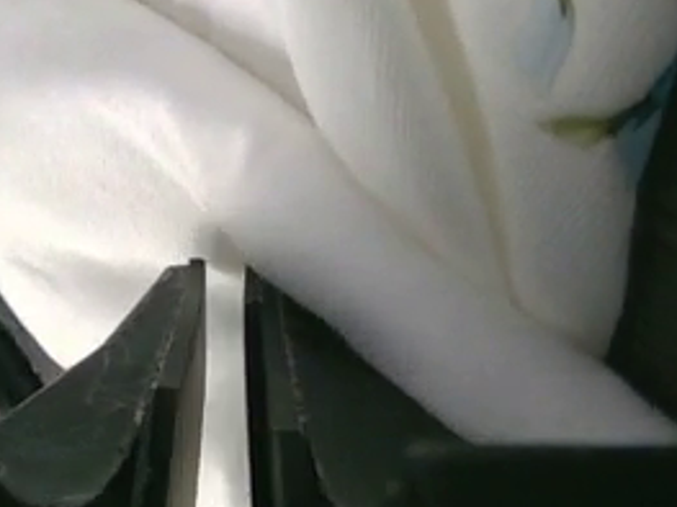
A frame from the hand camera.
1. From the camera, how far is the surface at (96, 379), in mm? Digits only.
96
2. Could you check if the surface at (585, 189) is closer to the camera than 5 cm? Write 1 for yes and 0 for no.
0
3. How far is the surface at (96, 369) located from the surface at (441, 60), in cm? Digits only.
4.7
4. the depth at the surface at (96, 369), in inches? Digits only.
3.9
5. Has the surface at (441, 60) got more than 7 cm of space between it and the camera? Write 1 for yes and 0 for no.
1
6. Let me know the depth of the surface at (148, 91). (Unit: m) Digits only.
0.143
